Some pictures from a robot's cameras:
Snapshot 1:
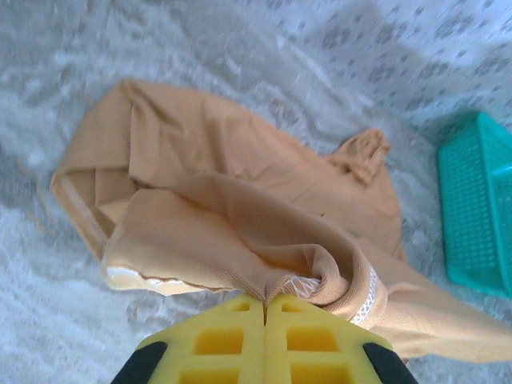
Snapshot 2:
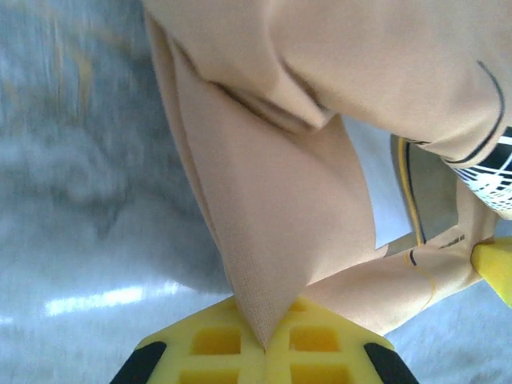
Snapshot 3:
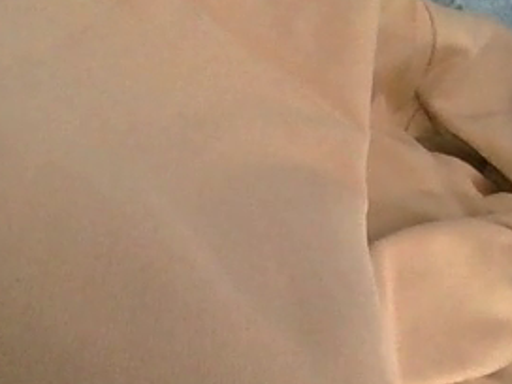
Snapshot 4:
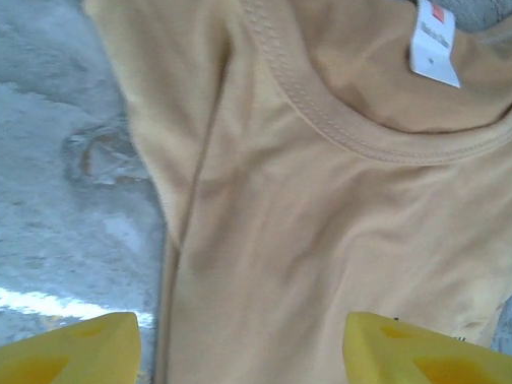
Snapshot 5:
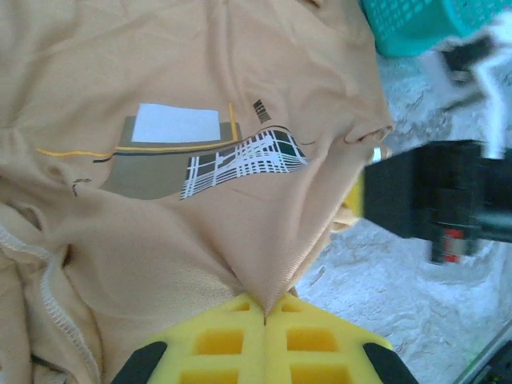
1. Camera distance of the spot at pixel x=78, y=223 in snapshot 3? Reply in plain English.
From where the picture was taken, the spot at pixel x=78, y=223 in snapshot 3 is about 10.7 cm away.
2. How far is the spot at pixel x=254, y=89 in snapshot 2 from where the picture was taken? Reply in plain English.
In camera coordinates, the spot at pixel x=254, y=89 in snapshot 2 has a depth of 8.1 cm.
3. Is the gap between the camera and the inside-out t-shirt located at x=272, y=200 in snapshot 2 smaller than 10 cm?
yes
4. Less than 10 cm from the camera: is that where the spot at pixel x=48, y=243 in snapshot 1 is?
no
